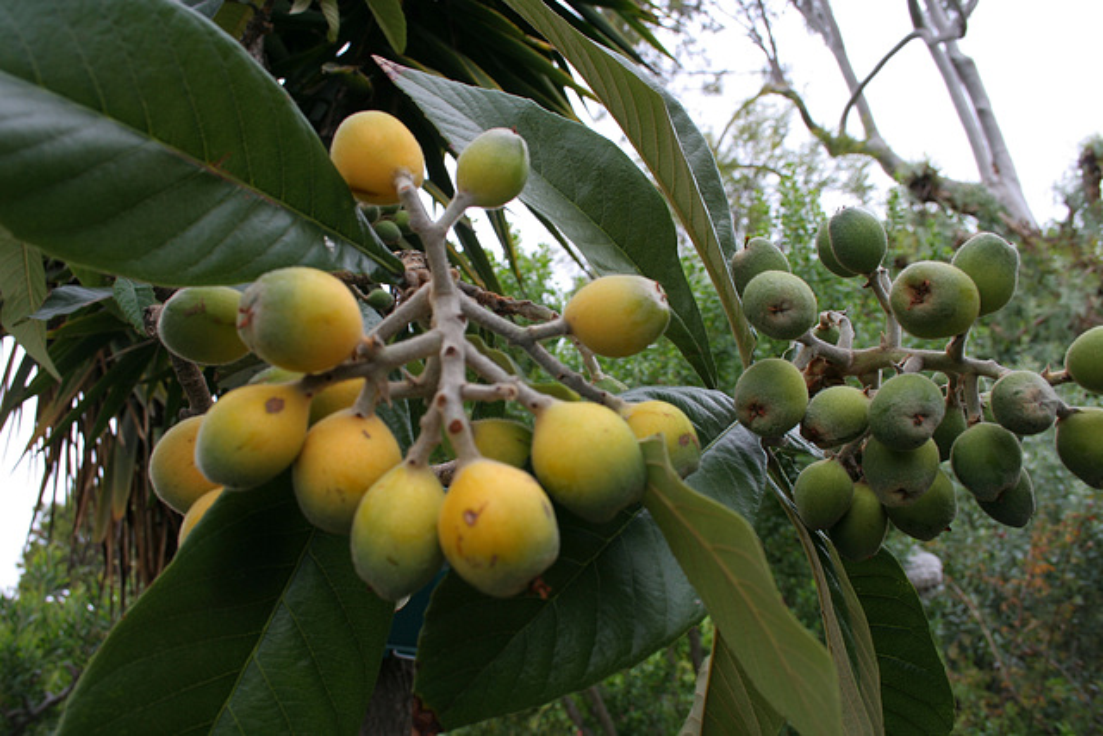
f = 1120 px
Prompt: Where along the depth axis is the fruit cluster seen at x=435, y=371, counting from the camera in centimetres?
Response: around 38.4 centimetres

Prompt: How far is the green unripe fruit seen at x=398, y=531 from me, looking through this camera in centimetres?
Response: around 33.5 centimetres

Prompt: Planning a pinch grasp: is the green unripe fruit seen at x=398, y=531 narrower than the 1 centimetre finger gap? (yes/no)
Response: no

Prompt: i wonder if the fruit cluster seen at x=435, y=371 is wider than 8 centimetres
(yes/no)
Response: yes

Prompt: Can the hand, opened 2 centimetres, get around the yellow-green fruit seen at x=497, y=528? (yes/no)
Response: no

